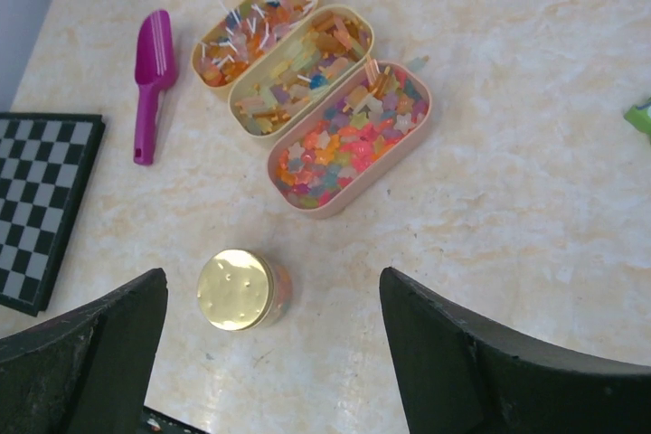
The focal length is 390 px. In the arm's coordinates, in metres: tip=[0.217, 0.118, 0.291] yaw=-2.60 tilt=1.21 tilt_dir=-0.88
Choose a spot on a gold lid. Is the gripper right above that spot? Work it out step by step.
Gold lid: pixel (236, 279)
Going straight down, the gripper lands at: (379, 319)
Error right in the picture: about -0.128 m
Error up in the picture: about 0.037 m
Picture right, in the arm's axes = (cos(yaw), sin(yaw)) = (cos(-2.60), sin(-2.60)) = (-0.857, -0.516)
Picture up, in the arm's axes = (-sin(yaw), cos(yaw)) = (0.516, -0.857)
Move = error right * picture right + error up * picture up = -0.128 * (-0.857, -0.516) + 0.037 * (0.516, -0.857) = (0.129, 0.034) m
Goal = tip + move = (0.217, 0.118) + (0.129, 0.034) = (0.346, 0.152) m
Distance to move = sqrt(0.129^2 + 0.034^2) = 0.133 m
Lined up (within 0.02 m)? 0.133 >= 0.02, so no
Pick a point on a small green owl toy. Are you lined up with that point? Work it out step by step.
Small green owl toy: pixel (646, 117)
Going straight down, the gripper lands at: (379, 319)
Error right in the picture: about 0.251 m
Error up in the picture: about 0.167 m
Picture right, in the arm's axes = (cos(yaw), sin(yaw)) = (cos(-2.60), sin(-2.60)) = (-0.857, -0.516)
Picture up, in the arm's axes = (-sin(yaw), cos(yaw)) = (0.516, -0.857)
Move = error right * picture right + error up * picture up = 0.251 * (-0.857, -0.516) + 0.167 * (0.516, -0.857) = (-0.129, -0.273) m
Goal = tip + move = (0.217, 0.118) + (-0.129, -0.273) = (0.088, -0.155) m
Distance to move = sqrt((-0.129)^2 + (-0.273)^2) = 0.302 m
Lined up (within 0.02 m)? 0.302 >= 0.02, so no
